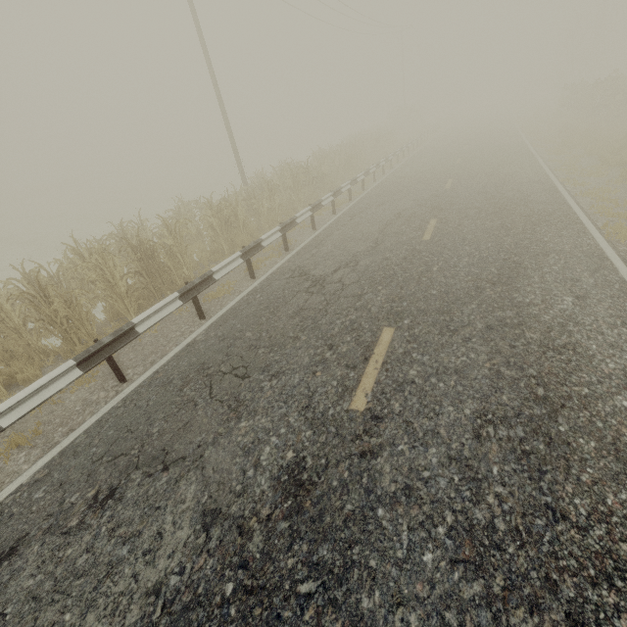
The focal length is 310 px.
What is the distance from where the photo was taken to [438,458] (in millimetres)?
3131

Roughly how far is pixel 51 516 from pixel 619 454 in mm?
5718

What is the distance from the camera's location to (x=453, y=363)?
421 centimetres

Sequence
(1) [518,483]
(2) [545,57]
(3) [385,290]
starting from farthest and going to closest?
(2) [545,57] > (3) [385,290] > (1) [518,483]

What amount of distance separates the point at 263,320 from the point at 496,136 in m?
27.5

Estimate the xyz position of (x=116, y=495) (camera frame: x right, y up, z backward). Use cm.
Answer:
(-213, -196, -338)

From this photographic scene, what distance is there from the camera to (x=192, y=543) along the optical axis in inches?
111

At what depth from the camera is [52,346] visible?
6.16m

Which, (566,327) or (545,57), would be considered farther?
(545,57)

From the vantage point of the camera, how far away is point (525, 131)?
81.0ft

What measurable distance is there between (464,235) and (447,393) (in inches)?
221

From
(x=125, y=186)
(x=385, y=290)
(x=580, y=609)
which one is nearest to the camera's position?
(x=580, y=609)

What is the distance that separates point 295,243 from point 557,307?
736 centimetres

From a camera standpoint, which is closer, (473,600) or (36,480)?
(473,600)

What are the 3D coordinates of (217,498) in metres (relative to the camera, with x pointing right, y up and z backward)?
(-0.96, -1.85, -3.14)

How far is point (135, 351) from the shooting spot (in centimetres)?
626

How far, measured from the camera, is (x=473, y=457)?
10.2 feet

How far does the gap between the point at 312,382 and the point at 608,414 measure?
10.8 feet

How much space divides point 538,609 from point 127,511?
3.58m

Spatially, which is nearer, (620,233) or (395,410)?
(395,410)

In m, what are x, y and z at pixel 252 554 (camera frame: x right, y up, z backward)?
(-0.52, -2.05, -2.66)
